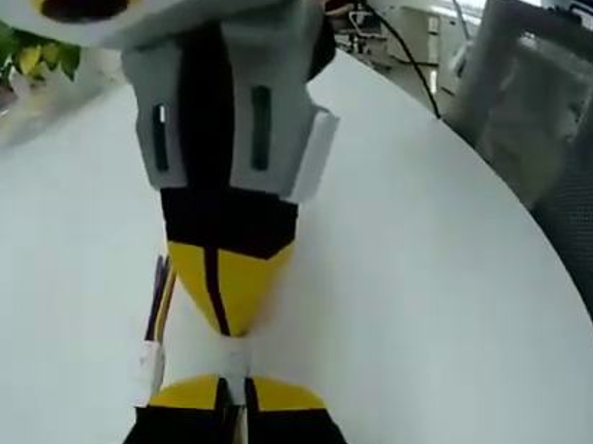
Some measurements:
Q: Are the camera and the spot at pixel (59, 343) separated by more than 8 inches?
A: No
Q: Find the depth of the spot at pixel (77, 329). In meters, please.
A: 0.135
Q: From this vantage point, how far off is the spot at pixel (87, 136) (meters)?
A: 0.340
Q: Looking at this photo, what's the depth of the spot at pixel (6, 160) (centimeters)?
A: 34.8
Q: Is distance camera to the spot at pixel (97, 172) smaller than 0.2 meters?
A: No
